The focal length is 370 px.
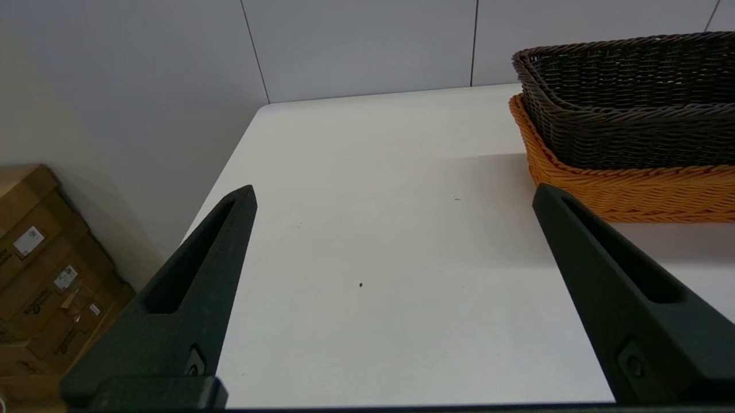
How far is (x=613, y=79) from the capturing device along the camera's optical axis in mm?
447

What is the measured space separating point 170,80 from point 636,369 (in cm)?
82.3

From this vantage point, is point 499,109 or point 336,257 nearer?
point 336,257

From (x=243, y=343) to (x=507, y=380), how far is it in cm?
22.5

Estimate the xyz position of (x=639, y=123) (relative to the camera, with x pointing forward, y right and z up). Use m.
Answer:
(0.317, 0.230, 0.077)

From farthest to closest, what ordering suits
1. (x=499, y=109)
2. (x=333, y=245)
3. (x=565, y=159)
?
(x=499, y=109) > (x=333, y=245) > (x=565, y=159)

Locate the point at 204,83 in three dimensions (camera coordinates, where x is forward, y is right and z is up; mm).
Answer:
(710, -325, 248)

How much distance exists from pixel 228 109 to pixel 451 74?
446 mm

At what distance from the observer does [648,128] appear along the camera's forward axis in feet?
1.051

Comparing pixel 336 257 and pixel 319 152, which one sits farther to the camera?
pixel 319 152

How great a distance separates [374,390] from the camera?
0.945ft

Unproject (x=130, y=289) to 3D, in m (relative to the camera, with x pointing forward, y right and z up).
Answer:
(1.199, -0.792, -0.256)

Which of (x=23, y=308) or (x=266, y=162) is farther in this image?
(x=23, y=308)

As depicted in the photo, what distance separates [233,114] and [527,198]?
592 millimetres

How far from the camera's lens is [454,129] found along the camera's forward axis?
1.937ft

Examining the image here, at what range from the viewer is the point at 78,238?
3.265 ft

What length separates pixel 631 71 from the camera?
17.38 inches

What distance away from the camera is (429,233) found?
41.6 centimetres

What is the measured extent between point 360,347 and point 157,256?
95.6cm

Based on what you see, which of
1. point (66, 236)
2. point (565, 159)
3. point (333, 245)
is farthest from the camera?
point (66, 236)

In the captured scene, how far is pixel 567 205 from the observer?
0.109 m

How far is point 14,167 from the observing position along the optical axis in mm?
892

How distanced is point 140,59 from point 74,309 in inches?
28.75
